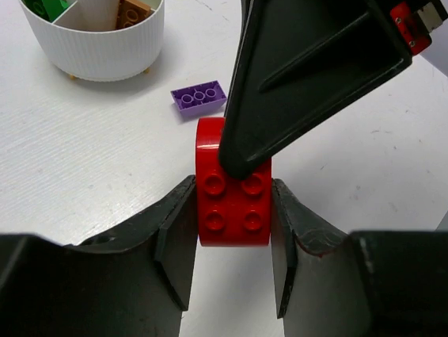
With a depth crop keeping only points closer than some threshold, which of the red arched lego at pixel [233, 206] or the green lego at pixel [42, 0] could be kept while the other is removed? the red arched lego
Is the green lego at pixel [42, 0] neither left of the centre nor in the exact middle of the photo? no
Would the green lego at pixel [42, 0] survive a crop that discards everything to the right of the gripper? yes
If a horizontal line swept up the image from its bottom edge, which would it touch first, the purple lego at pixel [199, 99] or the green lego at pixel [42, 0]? the purple lego
